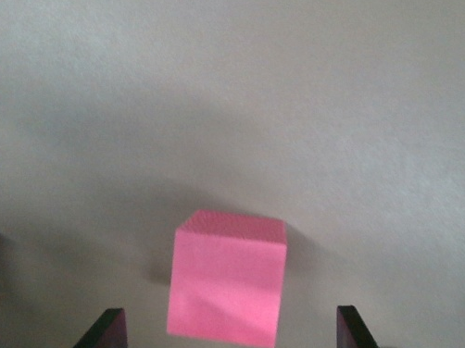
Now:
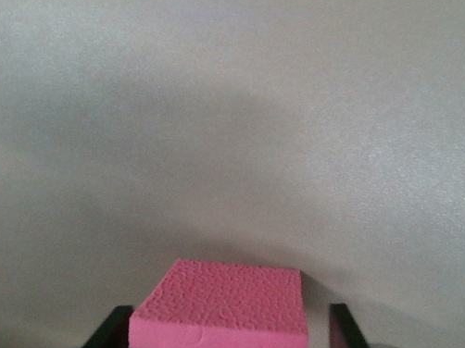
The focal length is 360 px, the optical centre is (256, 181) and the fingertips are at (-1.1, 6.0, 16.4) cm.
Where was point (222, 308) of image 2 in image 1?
[233, 231]
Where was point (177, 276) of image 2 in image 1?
[200, 216]
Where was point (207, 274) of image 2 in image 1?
[220, 217]
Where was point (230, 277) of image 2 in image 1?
[236, 220]
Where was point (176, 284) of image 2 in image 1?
[201, 220]
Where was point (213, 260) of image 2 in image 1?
[223, 210]
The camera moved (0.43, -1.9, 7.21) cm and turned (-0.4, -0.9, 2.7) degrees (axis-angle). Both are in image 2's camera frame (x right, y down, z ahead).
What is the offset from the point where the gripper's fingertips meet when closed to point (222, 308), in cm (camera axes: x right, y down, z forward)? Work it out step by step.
Match in image 1: (233, 231)
Lens distortion: small
Corrected for the turn = (233, 231) rotated by (0.4, 0.9, -2.7) degrees = (241, 229)
Parallax in y = 229 - 308 = -79 px
Pixels from centre = 229 - 181 = 48 px
Depth = (focal length * move down - pixels from centre * move ahead) / parallax = (360 * (-1.9) - 48 * 7.21) / (-79) = (-684 - 346.08) / (-79) = -1030.08 / (-79) = 13.0 cm
Right of the camera = (x - centre x) * depth / focal length = (222 - 256) * 13.0 / 360 = -1.2 cm
Down from the camera = (y - centre y) * depth / focal length = (308 - 181) * 13.0 / 360 = 4.6 cm
From the fingertips = (right, down, depth) - fingertips = (-1.2, 4.6, 13.0) - (-1.1, 6.0, 16.4) = (-0.1, -1.4, -3.4) cm
Between the fingers? maybe
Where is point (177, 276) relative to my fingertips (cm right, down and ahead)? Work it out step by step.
Match in image 1: (200, 216)
Lens distortion: small
Corrected for the turn = (200, 216) rotated by (0.4, 0.9, -2.7) degrees = (207, 216)
Parallax in y = 216 - 276 = -60 px
Pixels from centre = 216 - 181 = 35 px
Depth = (focal length * move down - pixels from centre * move ahead) / parallax = (360 * (-1.9) - 35 * 7.21) / (-60) = (-684 - 252.35) / (-60) = -936.35 / (-60) = 15.6 cm
Right of the camera = (x - centre x) * depth / focal length = (177 - 256) * 15.6 / 360 = -3.4 cm
Down from the camera = (y - centre y) * depth / focal length = (276 - 181) * 15.6 / 360 = 4.1 cm
From the fingertips = (right, down, depth) - fingertips = (-3.4, 4.1, 15.6) - (-1.1, 6.0, 16.4) = (-2.3, -1.9, -0.8) cm
Between the fingers? no
